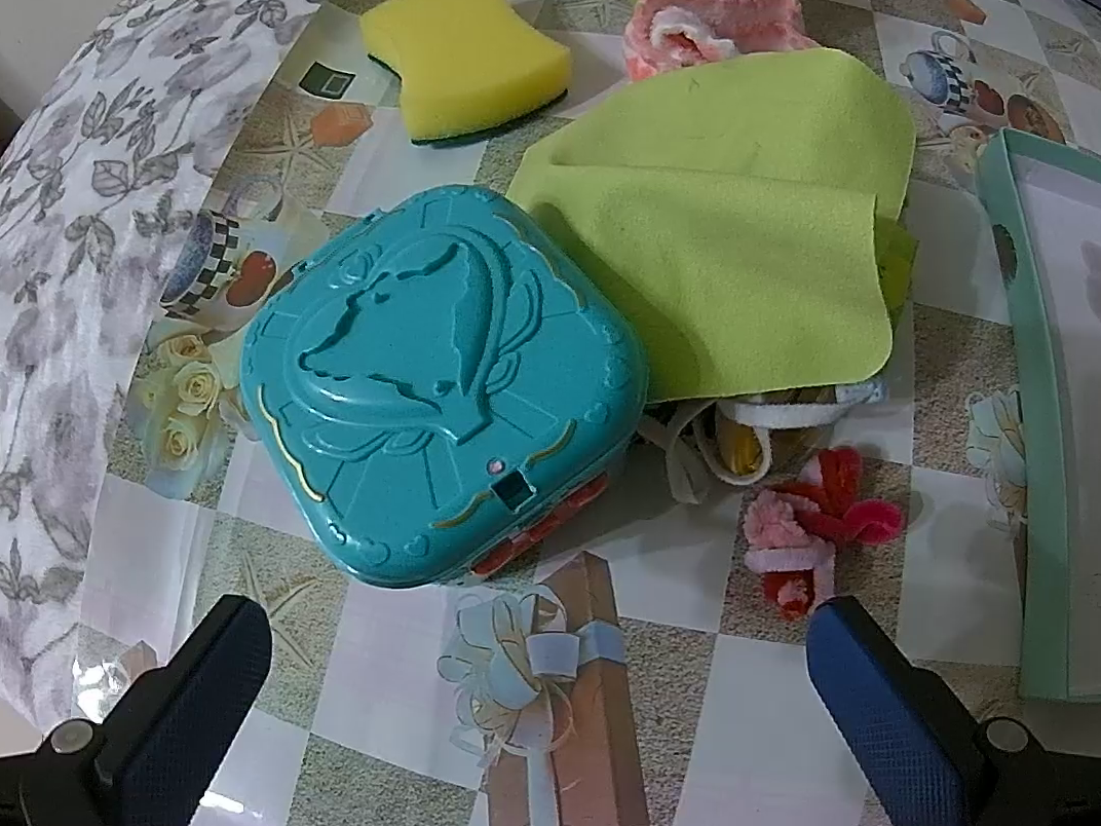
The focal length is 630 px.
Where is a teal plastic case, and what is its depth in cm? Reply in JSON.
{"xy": [439, 375], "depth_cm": 12.7}
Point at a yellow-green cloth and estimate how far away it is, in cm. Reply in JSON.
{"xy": [719, 198], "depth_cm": 12.9}
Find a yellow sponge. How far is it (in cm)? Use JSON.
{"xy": [473, 64], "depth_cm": 23.7}
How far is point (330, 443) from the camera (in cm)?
12.7
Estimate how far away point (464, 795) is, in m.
0.175
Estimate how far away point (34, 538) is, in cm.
22.8
